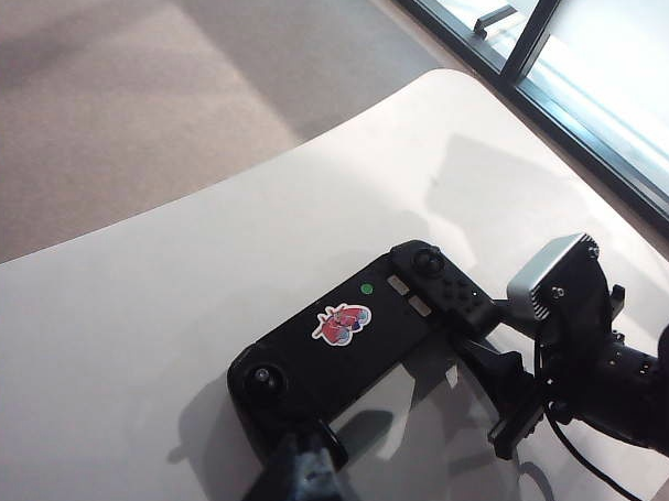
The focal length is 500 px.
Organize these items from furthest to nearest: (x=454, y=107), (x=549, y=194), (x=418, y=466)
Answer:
(x=454, y=107) → (x=549, y=194) → (x=418, y=466)

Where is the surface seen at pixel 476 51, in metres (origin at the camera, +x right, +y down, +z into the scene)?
(0.481, -0.675, 1.693)

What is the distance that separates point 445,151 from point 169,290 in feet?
1.072

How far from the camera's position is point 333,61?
1657mm

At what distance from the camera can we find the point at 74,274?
0.410 metres

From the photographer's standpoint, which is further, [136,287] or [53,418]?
[136,287]

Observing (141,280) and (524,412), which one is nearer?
(524,412)

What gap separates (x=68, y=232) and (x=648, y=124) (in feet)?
5.385

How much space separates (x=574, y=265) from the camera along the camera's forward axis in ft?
1.033

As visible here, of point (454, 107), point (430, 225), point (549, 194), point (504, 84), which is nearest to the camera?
point (430, 225)

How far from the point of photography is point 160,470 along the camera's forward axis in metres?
0.350

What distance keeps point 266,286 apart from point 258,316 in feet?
0.093

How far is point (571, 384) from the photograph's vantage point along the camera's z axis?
0.337 meters

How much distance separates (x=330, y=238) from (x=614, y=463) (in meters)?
0.306

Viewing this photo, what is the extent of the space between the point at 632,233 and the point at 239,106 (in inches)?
47.09

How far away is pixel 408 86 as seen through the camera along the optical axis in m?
0.597

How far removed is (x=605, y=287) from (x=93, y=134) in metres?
1.348

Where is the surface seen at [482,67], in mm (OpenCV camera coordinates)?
(500, -619, 1690)

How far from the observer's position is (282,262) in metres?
0.449

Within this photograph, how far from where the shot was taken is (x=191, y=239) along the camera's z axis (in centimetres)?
44.5

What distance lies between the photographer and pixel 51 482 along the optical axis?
0.336 metres

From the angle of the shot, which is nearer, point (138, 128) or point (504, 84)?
point (138, 128)

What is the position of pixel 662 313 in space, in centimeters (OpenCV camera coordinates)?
(32.6, 6.2, 49.0)
